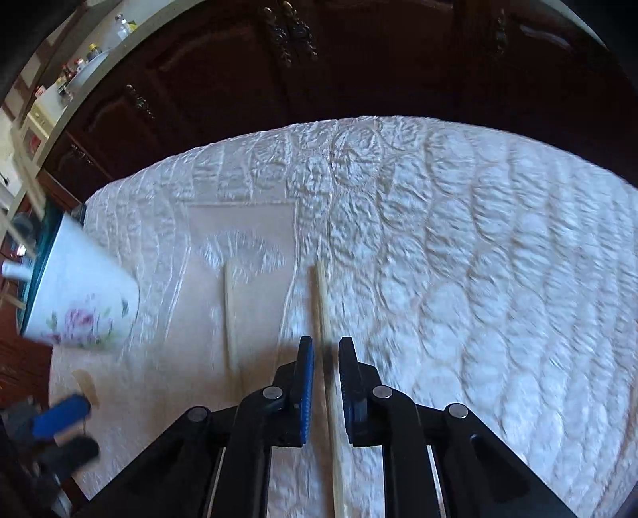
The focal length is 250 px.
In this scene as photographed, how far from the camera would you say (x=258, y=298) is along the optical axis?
152 mm

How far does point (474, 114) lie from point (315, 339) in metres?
0.602

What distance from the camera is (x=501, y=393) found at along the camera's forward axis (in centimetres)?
10.0

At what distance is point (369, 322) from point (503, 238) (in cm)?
9.4

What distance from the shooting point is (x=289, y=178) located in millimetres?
143

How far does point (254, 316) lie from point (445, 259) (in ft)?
0.389

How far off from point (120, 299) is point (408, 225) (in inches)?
9.33

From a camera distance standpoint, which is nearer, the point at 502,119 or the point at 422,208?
the point at 422,208

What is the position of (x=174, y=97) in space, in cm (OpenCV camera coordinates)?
(-36.2, -45.8, 39.1)

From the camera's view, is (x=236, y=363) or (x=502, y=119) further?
(x=502, y=119)

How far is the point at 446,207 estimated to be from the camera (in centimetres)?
12.0

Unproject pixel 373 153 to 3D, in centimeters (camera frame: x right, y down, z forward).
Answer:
(3.0, -7.5, 12.6)

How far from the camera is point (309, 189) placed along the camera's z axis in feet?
0.461

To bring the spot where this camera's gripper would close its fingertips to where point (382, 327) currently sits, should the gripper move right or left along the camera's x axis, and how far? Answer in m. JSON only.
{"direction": "right", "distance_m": 0.032}

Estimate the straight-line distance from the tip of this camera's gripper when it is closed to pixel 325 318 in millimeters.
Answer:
19

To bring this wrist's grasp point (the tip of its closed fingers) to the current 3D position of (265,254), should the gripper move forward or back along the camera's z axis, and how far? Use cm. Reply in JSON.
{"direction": "forward", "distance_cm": 2.9}

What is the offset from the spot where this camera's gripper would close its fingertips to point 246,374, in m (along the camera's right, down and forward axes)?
(-0.046, 0.018, 0.007)

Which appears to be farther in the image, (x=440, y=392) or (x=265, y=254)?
(x=265, y=254)

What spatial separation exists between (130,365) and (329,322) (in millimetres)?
184

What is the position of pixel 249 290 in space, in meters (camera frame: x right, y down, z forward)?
(-0.047, 0.005, 0.156)

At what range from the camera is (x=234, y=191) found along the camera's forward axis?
0.512 ft

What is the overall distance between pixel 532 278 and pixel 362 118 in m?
0.146

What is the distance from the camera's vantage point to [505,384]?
101mm

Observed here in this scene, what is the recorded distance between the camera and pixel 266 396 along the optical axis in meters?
0.073

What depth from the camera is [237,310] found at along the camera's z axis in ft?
0.503

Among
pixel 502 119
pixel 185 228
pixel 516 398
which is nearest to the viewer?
pixel 516 398

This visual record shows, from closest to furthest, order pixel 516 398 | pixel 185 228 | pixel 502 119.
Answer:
1. pixel 516 398
2. pixel 185 228
3. pixel 502 119
